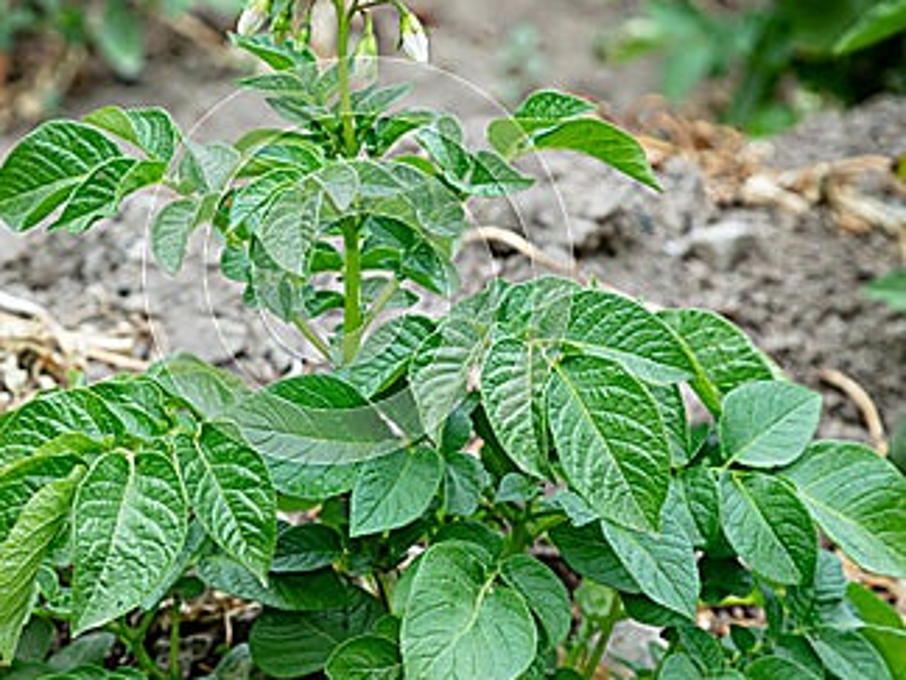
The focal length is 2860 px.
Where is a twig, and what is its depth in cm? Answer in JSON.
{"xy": [521, 247], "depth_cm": 125.3}
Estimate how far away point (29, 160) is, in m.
0.912
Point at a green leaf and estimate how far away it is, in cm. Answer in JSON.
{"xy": [12, 541], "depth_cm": 87.0}
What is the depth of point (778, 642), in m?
0.968
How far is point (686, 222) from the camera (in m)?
1.360
